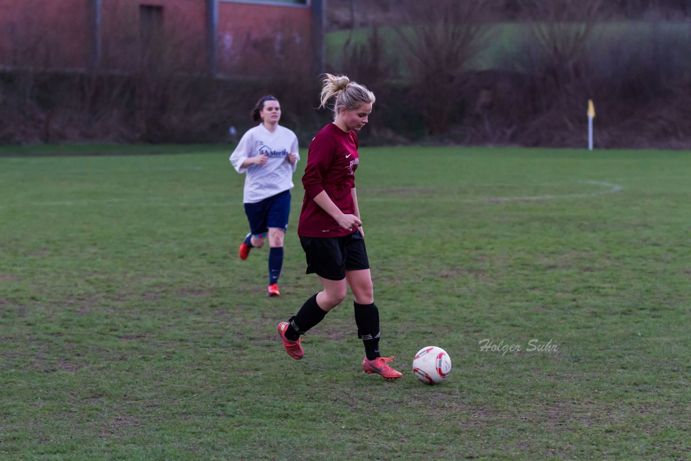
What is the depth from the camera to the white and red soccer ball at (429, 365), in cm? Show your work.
Edges: (412, 365), (451, 365)
Actual size across the line of sight ≈ 23.8 cm
Size in the image = 451 - 412 = 39 px
Focal length ≈ 1560 px
Distance = focal length · actual size / size in the image = 1560 · 23.8 / 39 = 952.0 cm
